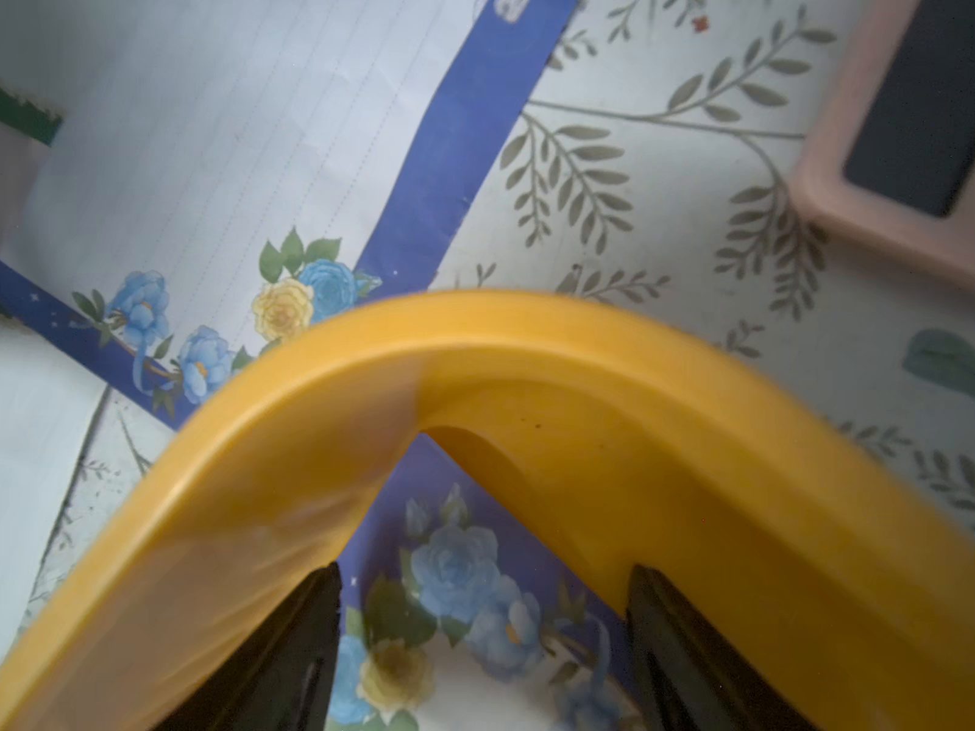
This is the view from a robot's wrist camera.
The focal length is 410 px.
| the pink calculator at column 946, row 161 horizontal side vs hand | right |
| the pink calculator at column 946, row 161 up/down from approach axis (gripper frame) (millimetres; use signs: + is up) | 85 |
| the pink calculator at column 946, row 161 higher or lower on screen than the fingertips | higher |
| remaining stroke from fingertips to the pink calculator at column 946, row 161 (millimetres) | 21 |
